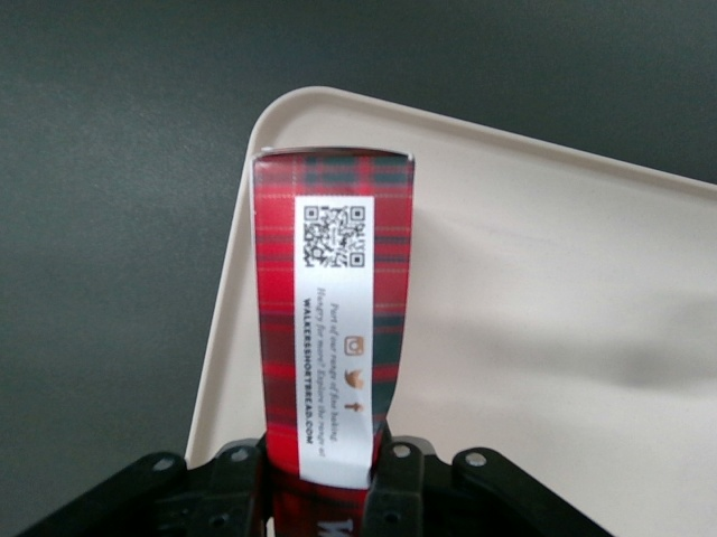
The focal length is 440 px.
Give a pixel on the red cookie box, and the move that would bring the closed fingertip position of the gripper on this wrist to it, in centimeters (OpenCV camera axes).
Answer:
(331, 324), offset (0.5, -4.0, -5.7)

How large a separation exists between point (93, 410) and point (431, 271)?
0.189m

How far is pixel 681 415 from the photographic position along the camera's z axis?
0.247 metres

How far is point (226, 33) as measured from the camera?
0.216 m

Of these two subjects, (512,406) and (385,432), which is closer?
(385,432)

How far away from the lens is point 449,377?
9.18 inches

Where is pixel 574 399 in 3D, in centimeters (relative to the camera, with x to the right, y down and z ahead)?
(11.8, 7.0, 24.1)

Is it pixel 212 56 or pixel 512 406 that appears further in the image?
pixel 512 406

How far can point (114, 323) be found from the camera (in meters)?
0.220

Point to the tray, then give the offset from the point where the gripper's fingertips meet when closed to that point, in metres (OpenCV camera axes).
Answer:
(538,336), offset (0.109, -0.019, 0.073)

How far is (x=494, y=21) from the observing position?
22.6cm

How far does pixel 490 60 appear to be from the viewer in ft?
0.745

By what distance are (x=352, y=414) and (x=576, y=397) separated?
0.595 feet

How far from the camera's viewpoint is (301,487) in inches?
4.54

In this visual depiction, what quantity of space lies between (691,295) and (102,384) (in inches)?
12.71

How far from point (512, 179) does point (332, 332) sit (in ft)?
0.547

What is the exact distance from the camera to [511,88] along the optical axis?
22.9 cm

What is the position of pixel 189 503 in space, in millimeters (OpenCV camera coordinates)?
(-41, 55, 104)
